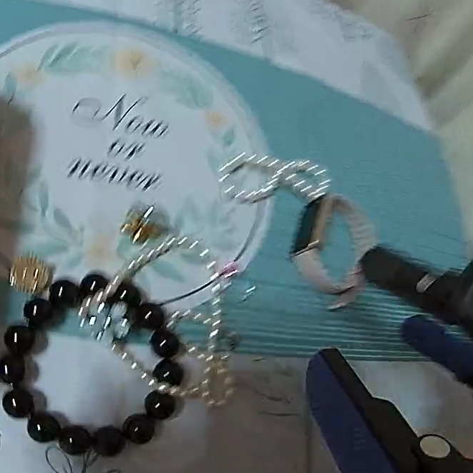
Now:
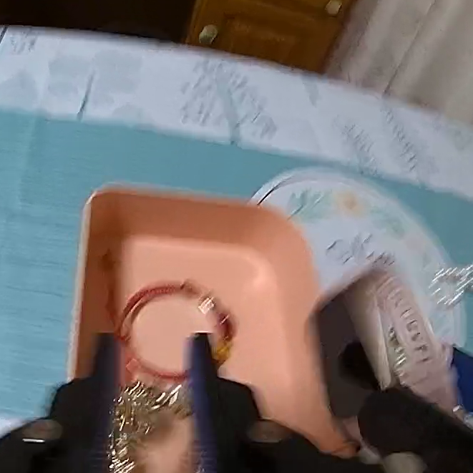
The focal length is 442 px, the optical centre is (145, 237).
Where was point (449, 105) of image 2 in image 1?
[366, 7]
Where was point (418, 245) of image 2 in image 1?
[222, 121]
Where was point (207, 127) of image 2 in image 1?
out of view
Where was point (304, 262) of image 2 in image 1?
out of view
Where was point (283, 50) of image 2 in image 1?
out of view
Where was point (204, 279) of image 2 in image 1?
out of view
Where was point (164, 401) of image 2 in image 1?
out of view
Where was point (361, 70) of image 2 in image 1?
out of view
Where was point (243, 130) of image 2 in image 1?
out of view
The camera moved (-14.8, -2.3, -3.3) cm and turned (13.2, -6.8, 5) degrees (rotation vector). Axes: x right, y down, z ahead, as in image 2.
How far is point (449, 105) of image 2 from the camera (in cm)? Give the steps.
Same point in image 1: (366, 7)
Lens distortion: too large to triangulate
Depth by eye ~ 59.3 cm
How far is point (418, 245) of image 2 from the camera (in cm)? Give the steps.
Same point in image 1: (222, 121)
Lens distortion: too large to triangulate
Depth by eye ~ 32.1 cm
